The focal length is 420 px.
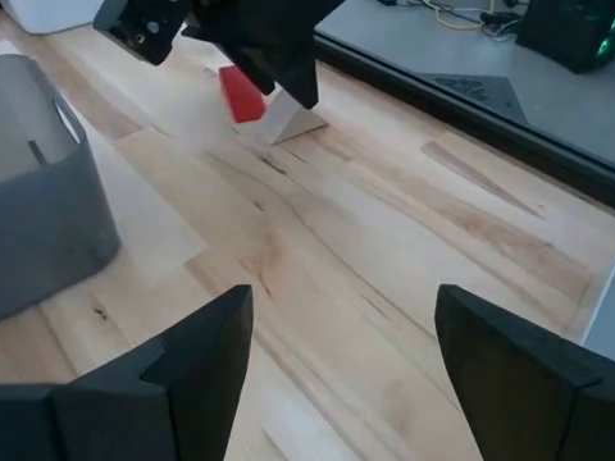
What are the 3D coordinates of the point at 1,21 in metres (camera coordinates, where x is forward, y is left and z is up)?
(0.505, 0.374, 0.256)

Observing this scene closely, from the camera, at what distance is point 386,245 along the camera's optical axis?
0.27 meters

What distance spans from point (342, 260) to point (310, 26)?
5.29 inches

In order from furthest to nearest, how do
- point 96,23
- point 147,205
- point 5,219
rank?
point 147,205 → point 96,23 → point 5,219

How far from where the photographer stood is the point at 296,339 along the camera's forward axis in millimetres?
221

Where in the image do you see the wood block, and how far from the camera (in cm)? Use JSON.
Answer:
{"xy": [292, 123], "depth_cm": 35.6}

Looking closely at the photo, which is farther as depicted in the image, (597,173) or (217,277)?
(597,173)

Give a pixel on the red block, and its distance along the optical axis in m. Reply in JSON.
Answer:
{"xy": [240, 94], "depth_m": 0.370}

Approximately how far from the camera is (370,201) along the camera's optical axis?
0.29 metres

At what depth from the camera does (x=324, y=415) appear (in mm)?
195

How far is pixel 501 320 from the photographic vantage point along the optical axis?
0.269 ft

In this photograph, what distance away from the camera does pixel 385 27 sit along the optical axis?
8.474 feet

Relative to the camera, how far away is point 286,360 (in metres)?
0.21

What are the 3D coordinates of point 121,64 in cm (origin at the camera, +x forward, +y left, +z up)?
(43.0, 19.4, 17.2)

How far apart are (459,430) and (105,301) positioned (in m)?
0.20

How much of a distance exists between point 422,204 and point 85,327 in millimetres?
225

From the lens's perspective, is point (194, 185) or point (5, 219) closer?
point (5, 219)

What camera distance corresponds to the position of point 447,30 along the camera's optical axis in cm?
256.9

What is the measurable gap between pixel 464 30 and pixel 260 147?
8.926ft
